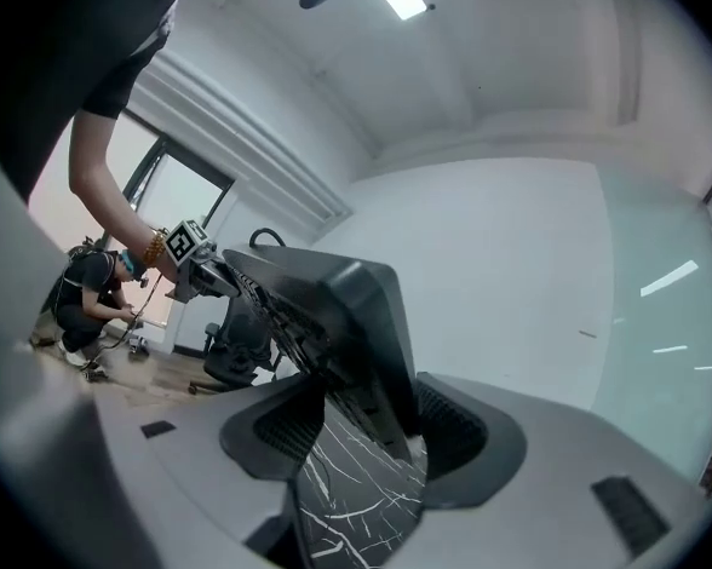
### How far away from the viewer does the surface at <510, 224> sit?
The depth is 0.79 m.

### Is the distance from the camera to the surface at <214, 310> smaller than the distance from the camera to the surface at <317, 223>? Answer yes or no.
Yes

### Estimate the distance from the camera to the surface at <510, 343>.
It's about 0.62 m away.

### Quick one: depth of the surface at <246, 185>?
I'd estimate 1.54 m.

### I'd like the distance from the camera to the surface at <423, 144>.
It's 1.80 m away.

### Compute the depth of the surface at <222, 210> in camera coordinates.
It's roughly 1.44 m from the lens.

